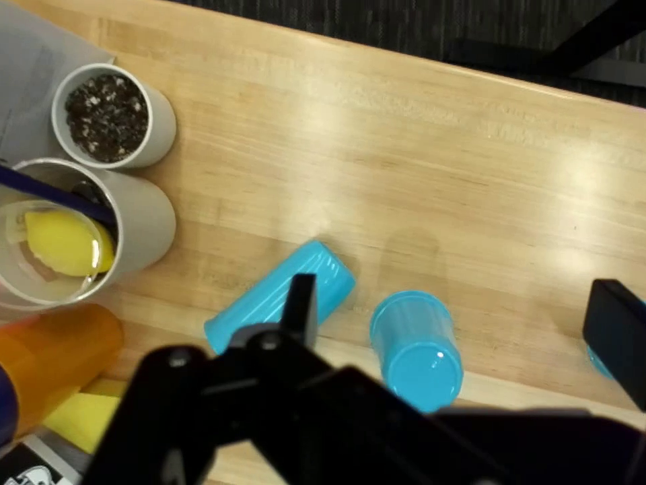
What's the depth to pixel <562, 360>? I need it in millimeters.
432 millimeters
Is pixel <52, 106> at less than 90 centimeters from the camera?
yes
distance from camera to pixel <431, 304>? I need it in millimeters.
420 millimeters
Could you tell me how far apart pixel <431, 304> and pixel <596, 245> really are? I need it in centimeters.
15.9 centimeters
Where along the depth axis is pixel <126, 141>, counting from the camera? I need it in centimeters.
43.5 centimeters
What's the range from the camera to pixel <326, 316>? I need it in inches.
16.5 inches
